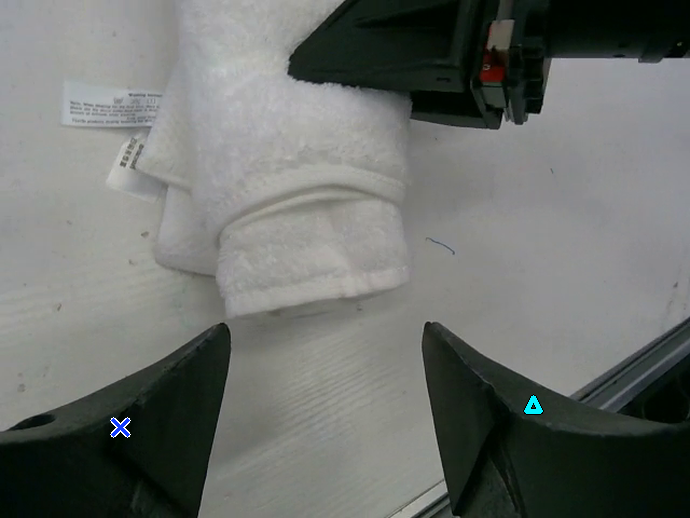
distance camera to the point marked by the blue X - 0.076 m
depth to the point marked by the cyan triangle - 0.079 m
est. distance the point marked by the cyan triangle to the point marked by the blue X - 0.076 m
